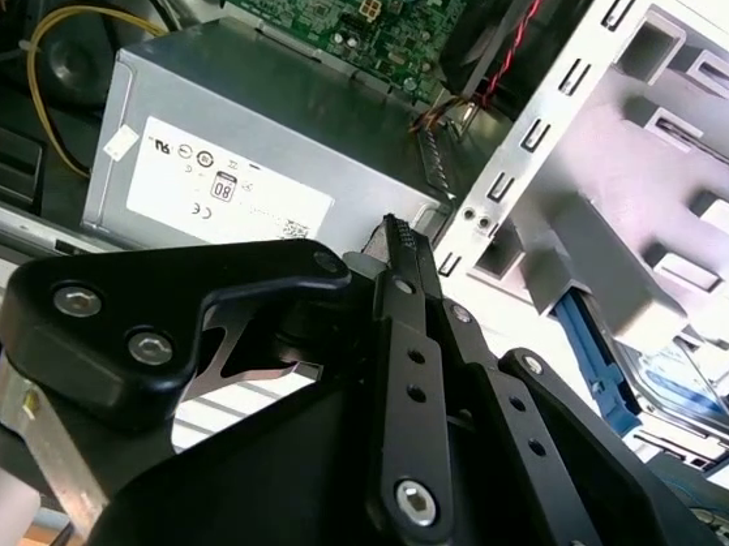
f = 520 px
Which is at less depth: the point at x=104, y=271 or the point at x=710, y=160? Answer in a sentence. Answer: The point at x=104, y=271 is the nearer one.
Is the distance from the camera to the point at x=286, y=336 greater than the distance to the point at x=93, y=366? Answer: Yes.
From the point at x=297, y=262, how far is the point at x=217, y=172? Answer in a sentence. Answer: It comes to 115 mm.
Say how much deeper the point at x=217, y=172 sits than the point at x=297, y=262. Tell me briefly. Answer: 99 mm behind.
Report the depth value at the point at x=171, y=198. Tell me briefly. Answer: Roughly 214 mm from the viewpoint.
